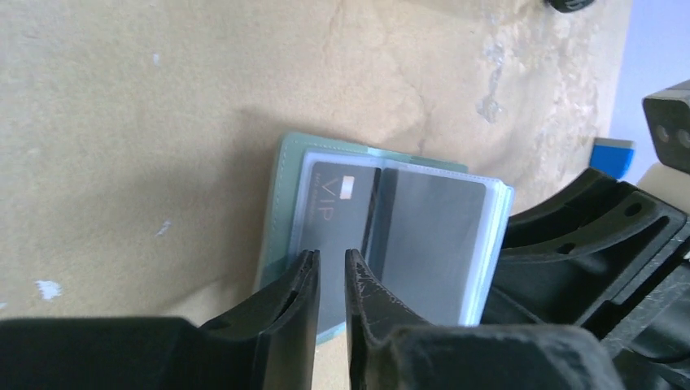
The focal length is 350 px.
Compared with the fingertips, the credit card at <341, 194> sits off to the side by 0.003 m right.
From where the picture was taken, the credit card at <341, 194> is about 0.169 m away.
